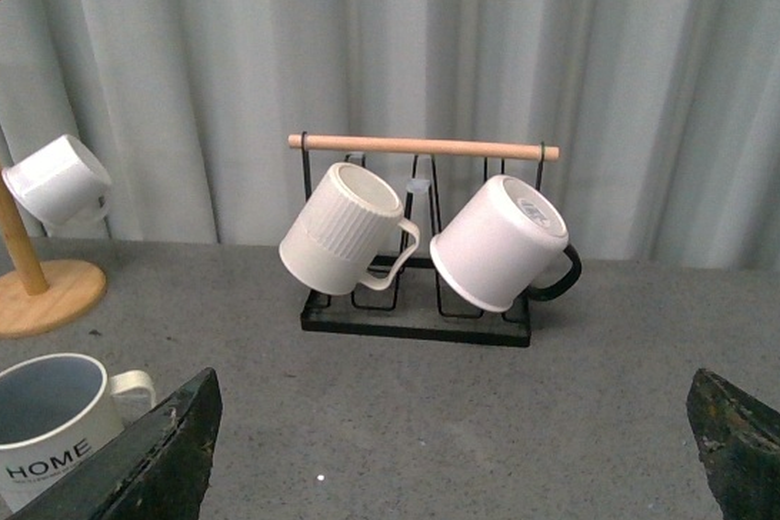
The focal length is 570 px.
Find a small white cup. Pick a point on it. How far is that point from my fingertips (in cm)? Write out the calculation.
Where the fingertips would meet: pixel (441, 383), depth: about 10.0 cm
Small white cup: pixel (60, 183), depth: about 53.3 cm
Forward = object depth - fingertip depth = 53.3 - 10.0 = 43.3 cm
Right of the fingertips: about -32.5 cm
Down from the fingertips: about -9.0 cm
Total distance = sqrt(forward^2 + right^2 + down^2) = sqrt(43.3^2 + (-32.5)^2 + (-9.0)^2) = 54.9 cm
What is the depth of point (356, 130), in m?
0.662
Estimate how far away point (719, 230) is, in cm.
65.9
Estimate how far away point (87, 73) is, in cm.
63.1
